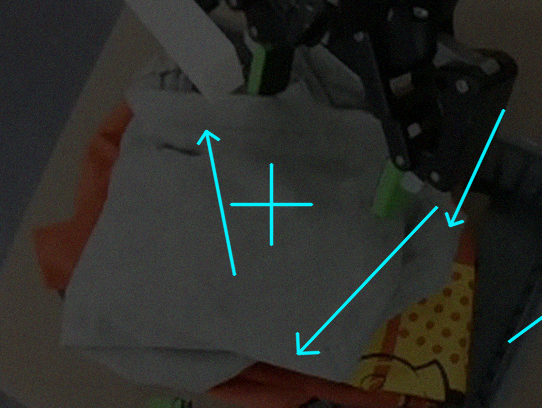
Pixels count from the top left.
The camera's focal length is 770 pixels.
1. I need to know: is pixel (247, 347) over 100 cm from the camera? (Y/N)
N
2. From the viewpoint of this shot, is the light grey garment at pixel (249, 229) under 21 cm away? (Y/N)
N
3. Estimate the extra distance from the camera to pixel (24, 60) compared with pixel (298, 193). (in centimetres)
135.1 cm
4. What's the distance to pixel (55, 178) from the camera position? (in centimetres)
66.9 cm
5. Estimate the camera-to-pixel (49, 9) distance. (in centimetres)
173.5 cm
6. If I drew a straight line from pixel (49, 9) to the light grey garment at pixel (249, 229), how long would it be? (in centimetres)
152.0 cm
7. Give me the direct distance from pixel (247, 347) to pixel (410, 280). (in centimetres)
9.7 cm
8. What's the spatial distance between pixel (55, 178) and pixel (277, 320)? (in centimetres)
34.8 cm
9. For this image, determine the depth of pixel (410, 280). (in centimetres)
41.8 cm
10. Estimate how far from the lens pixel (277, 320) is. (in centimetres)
39.3 cm
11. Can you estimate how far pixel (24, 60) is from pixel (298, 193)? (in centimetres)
151.5 cm
